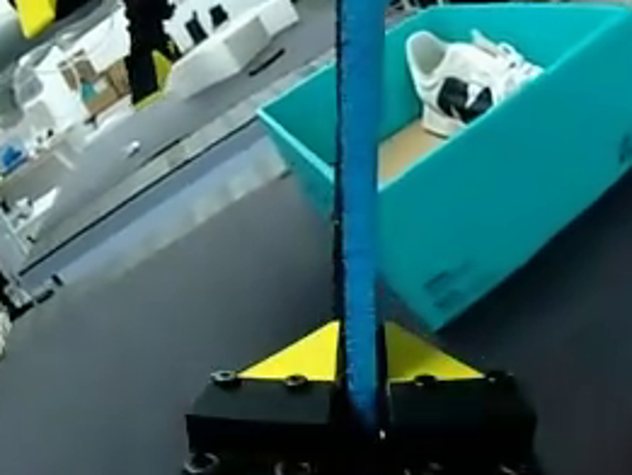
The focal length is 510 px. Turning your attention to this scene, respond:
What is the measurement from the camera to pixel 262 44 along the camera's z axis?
1.998m

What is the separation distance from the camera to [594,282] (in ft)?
1.126

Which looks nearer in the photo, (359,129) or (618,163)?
(359,129)

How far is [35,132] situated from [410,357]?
15.113 feet

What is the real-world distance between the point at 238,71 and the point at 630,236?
5.535 ft

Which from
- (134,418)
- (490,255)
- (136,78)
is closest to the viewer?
(136,78)

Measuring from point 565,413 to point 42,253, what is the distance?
4.182 ft

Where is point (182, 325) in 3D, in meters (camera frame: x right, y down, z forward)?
(-0.160, 0.110, 0.597)

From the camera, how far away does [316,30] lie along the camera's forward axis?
5.860ft

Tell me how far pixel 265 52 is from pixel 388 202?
1.732 meters

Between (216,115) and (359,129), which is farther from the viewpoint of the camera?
(216,115)

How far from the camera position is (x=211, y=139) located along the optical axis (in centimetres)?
124.0

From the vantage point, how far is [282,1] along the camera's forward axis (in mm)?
2291

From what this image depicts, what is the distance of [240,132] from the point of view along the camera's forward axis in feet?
3.911

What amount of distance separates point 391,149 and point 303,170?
192 mm

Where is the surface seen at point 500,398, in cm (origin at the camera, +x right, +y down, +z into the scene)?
(3.1, 2.9, 8.3)

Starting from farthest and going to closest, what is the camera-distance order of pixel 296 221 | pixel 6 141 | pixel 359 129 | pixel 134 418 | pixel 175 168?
pixel 6 141
pixel 175 168
pixel 296 221
pixel 134 418
pixel 359 129

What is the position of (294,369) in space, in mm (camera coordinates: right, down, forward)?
(-4, 26, 97)

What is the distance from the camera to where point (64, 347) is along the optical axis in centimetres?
71.2

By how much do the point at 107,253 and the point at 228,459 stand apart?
1189 millimetres

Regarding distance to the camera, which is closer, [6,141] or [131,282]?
[131,282]

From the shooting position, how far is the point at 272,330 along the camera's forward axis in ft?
1.663

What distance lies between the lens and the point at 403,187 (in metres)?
0.332
